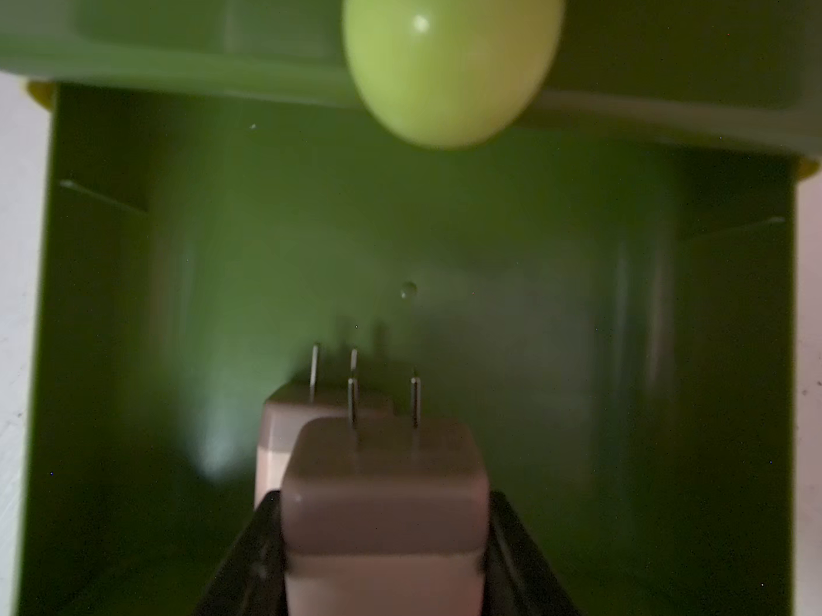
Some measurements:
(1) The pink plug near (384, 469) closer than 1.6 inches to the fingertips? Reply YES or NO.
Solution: YES
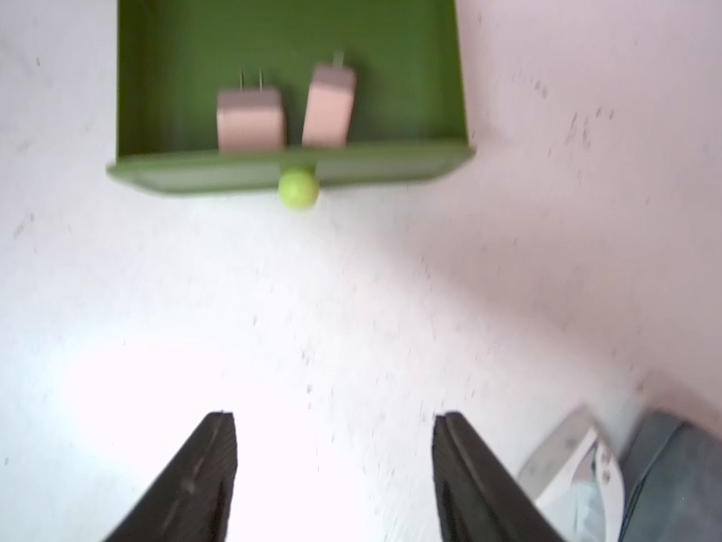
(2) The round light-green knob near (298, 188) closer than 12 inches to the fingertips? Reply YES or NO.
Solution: YES
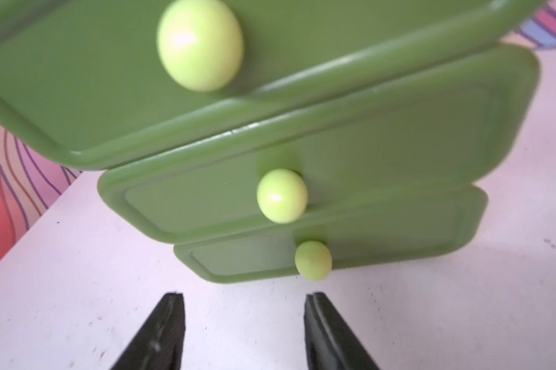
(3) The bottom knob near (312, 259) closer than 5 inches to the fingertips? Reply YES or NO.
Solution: YES
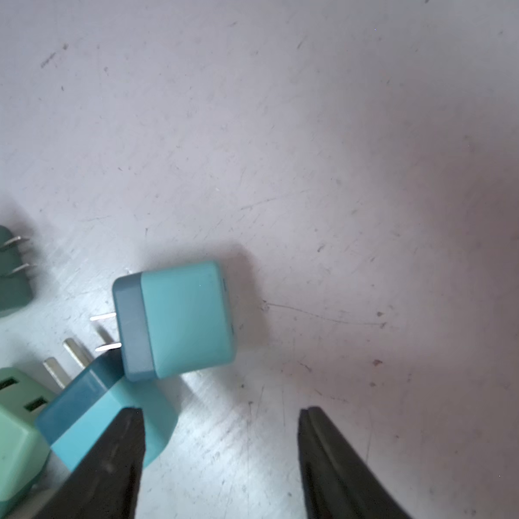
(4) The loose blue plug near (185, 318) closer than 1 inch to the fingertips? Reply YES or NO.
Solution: NO
